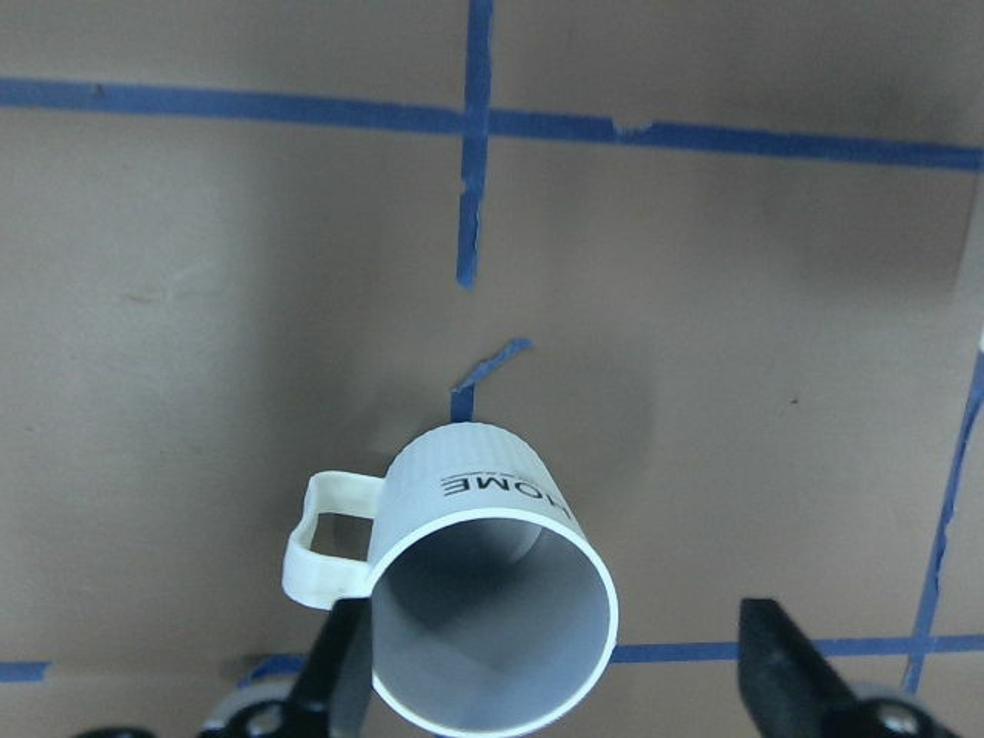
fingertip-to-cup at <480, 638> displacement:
left by 0.8 inches / down by 2.4 inches / forward by 4.5 inches
